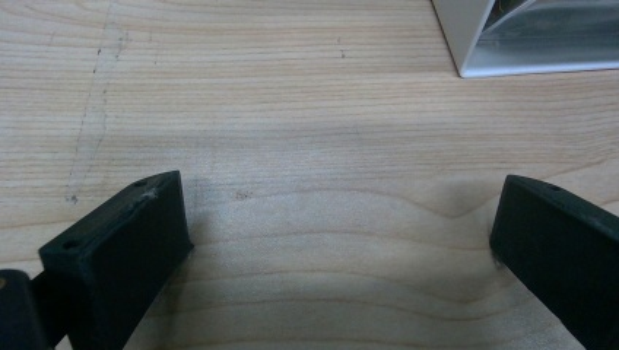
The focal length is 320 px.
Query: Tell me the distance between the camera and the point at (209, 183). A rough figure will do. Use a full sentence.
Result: Measured from the camera, the point at (209, 183) is 0.10 m away.
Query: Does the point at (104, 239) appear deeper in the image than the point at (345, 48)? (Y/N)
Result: N
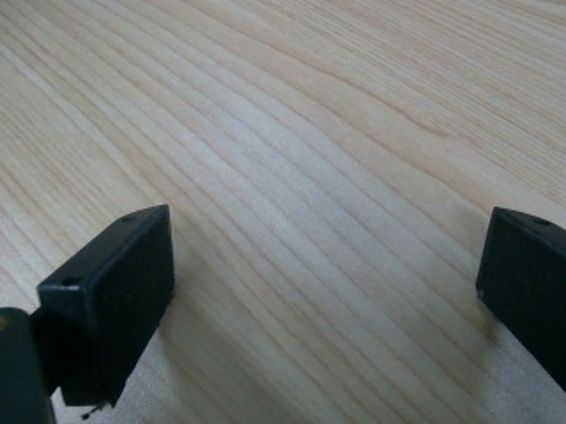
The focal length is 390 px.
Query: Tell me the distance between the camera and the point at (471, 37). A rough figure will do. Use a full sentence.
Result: Measured from the camera, the point at (471, 37) is 0.15 m away.
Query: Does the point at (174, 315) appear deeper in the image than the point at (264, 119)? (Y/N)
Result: N
